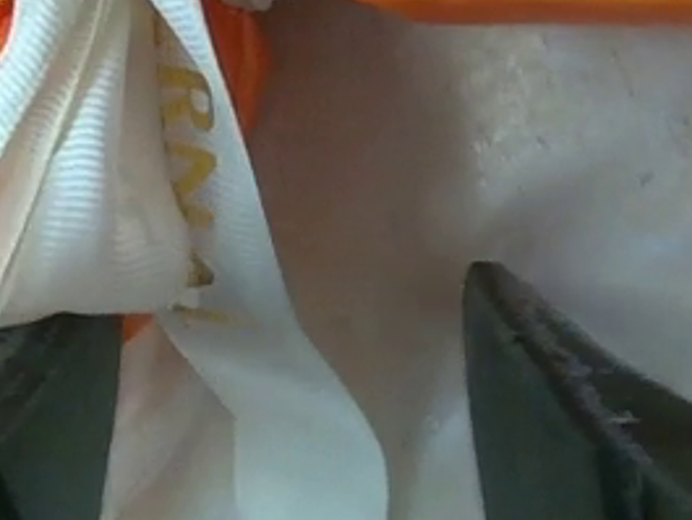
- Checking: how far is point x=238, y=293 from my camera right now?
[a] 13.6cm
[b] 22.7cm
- a
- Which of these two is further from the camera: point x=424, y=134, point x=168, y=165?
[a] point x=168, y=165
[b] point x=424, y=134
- b
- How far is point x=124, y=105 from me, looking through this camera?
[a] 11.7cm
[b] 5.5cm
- a
